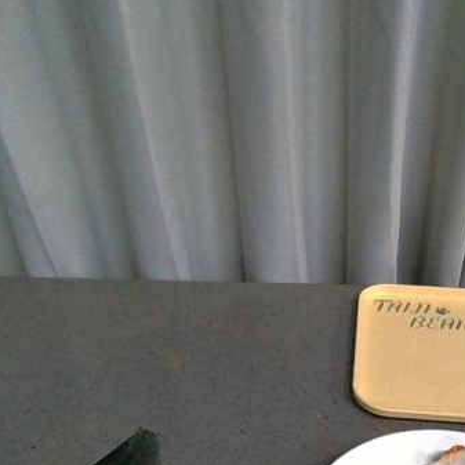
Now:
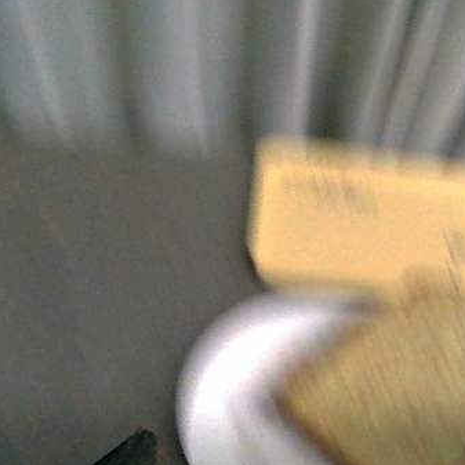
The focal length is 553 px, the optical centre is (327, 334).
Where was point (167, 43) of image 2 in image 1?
[274, 203]
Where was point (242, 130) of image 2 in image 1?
[340, 270]
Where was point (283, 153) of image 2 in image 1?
[379, 288]
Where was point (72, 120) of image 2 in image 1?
[191, 272]
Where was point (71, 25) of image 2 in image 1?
[194, 196]
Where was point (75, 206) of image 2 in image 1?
[193, 349]
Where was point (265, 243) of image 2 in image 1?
[367, 381]
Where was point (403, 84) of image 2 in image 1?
out of view
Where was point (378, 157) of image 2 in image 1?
out of view
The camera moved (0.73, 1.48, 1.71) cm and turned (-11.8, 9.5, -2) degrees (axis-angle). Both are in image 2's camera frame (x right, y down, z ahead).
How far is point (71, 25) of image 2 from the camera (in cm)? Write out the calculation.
Match in image 1: (194, 196)
Lens distortion: too large to triangulate
Depth by eye ≈ 53.4 cm
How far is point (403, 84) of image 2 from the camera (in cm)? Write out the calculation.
Match in image 1: out of view, so can't triangulate
Depth by eye ≈ 59.7 cm
